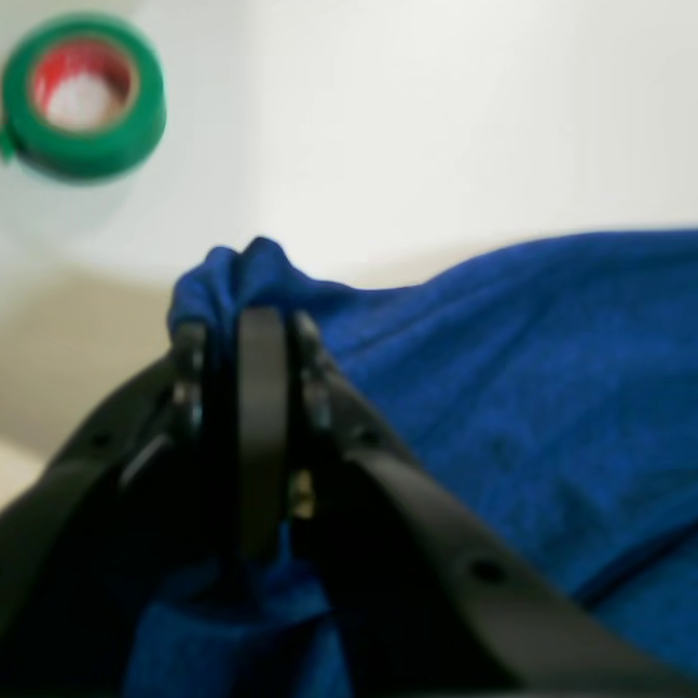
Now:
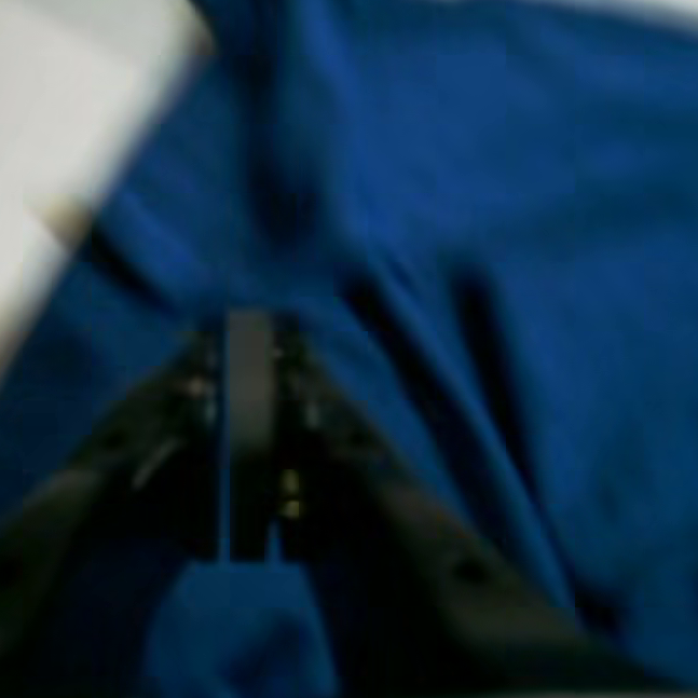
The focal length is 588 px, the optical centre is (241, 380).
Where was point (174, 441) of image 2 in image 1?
on the gripper
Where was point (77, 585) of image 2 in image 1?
on the gripper
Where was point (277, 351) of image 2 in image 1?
on the gripper
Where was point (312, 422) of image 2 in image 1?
on the gripper
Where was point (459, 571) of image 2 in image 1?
on the gripper
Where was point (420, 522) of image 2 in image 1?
on the gripper
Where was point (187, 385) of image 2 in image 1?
on the gripper
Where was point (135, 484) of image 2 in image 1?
on the gripper
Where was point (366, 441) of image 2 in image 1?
on the gripper
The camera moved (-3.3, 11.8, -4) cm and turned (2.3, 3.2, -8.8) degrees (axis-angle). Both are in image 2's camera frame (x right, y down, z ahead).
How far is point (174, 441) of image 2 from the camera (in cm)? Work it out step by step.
Match in image 1: it moves with the camera, so can't triangulate
Estimated depth ≈ 8.8 cm
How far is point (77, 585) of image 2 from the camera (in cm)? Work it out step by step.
Match in image 1: it moves with the camera, so can't triangulate
Estimated depth ≈ 6.7 cm
